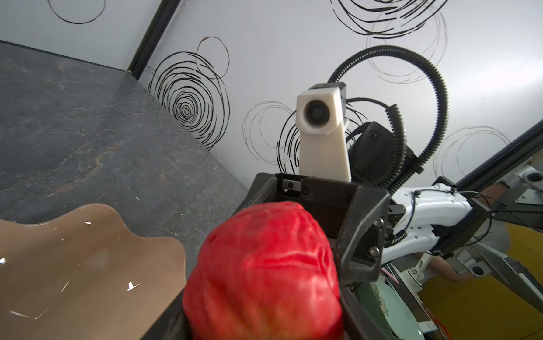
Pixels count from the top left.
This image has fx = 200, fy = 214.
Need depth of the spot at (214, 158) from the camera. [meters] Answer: The depth is 0.660 m.
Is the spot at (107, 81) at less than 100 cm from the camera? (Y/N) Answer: Y
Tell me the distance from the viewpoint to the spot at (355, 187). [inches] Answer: Maybe 6.7 in.
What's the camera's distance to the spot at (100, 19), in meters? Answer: The camera is 0.527 m from the spot at (100, 19).
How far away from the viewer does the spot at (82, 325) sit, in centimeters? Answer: The camera is 19.5 cm from the spot at (82, 325).
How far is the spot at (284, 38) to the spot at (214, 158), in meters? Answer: 0.408 m
